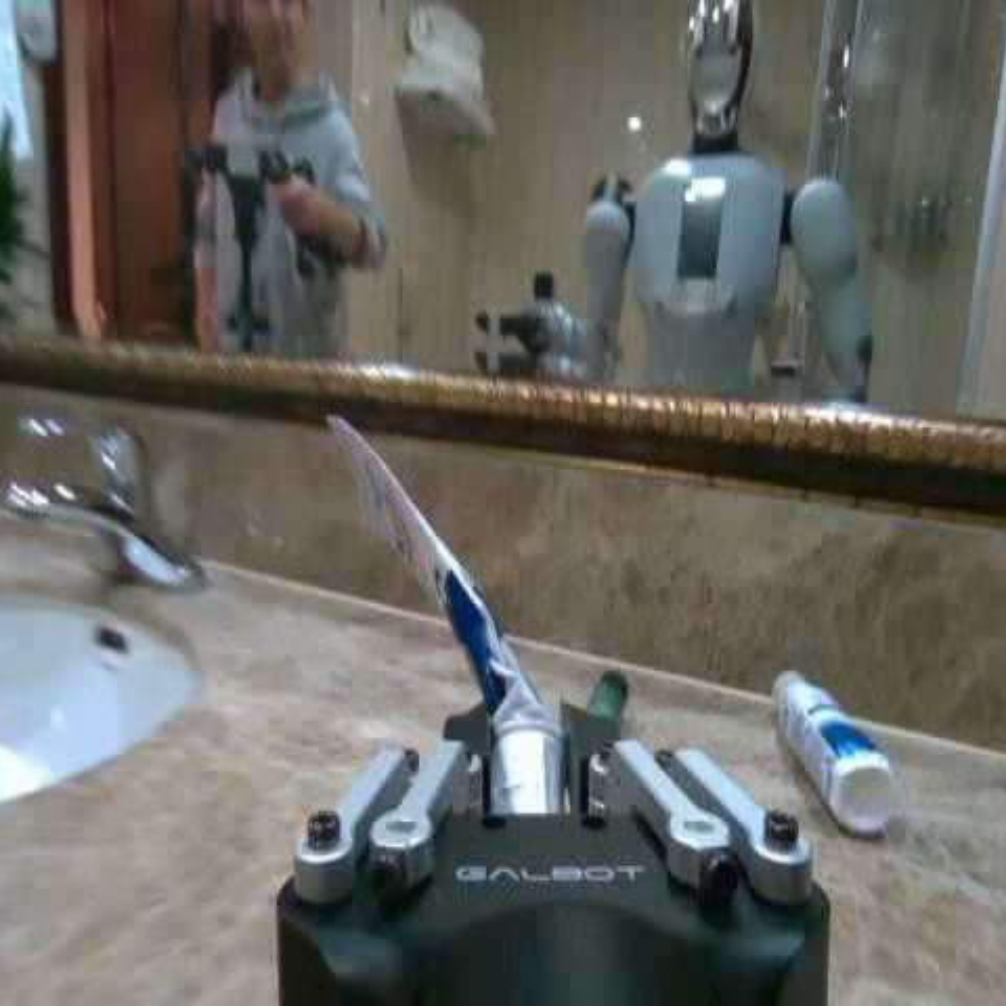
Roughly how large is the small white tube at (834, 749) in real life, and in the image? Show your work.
Actual size ≈ 12.4 cm
Endpoints: (784, 673), (886, 826)
Size in pixels = √((886 - 784)² + (826 - 673)²) = 184 px
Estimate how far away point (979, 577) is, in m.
0.483
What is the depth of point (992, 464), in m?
0.462
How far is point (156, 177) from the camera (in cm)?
233.1
